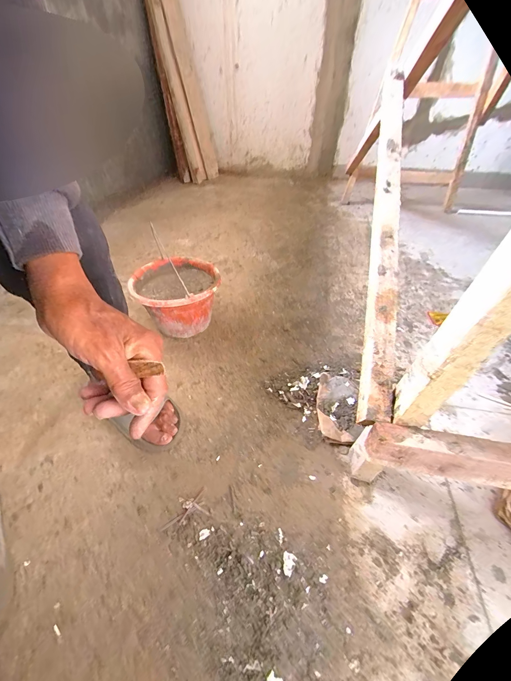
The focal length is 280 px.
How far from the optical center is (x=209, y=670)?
14.45 inches

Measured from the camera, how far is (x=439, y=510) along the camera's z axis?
0.500 metres

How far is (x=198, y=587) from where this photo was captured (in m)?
0.427

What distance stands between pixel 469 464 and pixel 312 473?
259 mm

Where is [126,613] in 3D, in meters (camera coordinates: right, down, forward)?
(-0.185, 0.392, 0.406)

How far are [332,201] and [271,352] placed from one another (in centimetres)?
135.1

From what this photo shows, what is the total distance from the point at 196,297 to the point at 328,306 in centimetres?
46.9

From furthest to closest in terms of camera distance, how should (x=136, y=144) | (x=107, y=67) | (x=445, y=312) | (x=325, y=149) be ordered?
(x=325, y=149)
(x=136, y=144)
(x=107, y=67)
(x=445, y=312)

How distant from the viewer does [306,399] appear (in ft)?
2.171

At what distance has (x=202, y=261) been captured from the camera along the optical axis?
85.3 centimetres

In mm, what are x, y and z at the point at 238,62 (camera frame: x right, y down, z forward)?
(-103, -1666, 1702)

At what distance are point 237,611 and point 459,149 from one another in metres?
2.076

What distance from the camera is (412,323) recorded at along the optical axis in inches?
34.06

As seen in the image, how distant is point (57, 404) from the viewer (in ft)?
2.205

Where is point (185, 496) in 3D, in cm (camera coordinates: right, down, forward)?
(-12.8, 28.6, 52.0)

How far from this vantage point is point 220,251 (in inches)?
49.57

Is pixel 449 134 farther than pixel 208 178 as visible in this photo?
No

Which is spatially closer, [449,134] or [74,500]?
[74,500]

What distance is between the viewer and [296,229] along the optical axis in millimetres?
1547

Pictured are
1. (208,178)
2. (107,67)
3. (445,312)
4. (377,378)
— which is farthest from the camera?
(208,178)

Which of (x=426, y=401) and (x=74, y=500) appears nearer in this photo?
(x=426, y=401)

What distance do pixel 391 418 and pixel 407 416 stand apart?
0.024m

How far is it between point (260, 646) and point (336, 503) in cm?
22.5
